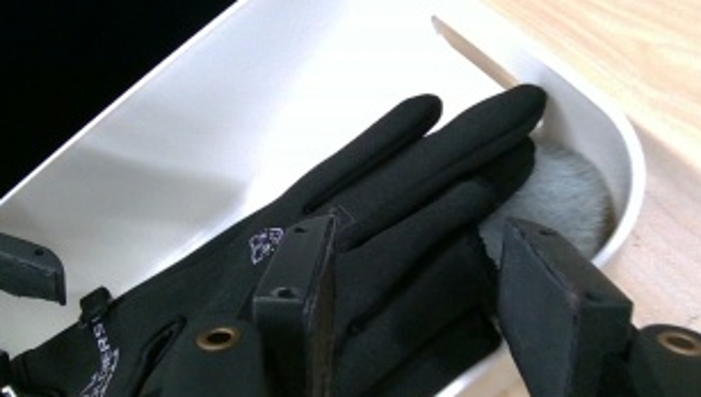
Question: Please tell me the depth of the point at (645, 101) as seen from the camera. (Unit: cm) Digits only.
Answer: 23.6

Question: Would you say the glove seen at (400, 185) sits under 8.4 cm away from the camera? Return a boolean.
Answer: false

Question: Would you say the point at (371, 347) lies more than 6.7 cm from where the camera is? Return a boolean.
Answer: true

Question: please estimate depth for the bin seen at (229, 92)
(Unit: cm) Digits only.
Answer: 26.6

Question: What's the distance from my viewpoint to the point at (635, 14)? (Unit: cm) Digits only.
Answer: 26.0

